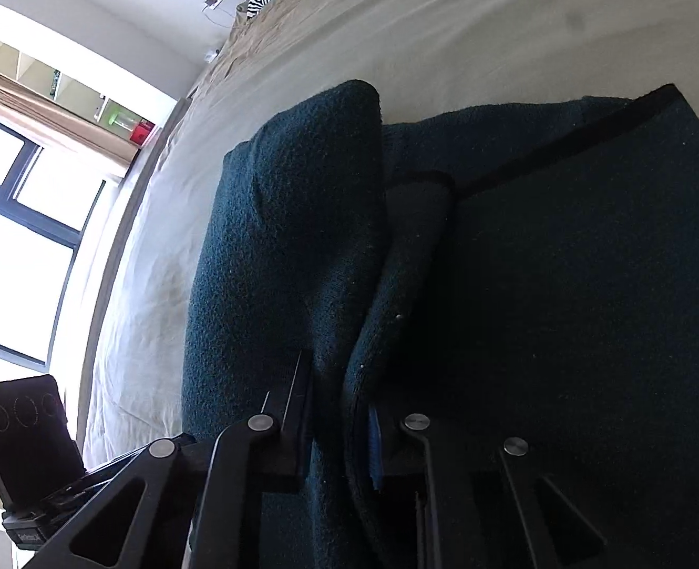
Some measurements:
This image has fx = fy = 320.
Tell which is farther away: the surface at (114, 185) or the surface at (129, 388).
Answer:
The surface at (114, 185)
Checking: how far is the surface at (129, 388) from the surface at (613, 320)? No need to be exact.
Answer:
0.54 meters
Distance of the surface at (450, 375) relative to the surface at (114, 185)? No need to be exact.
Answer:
3.11 meters
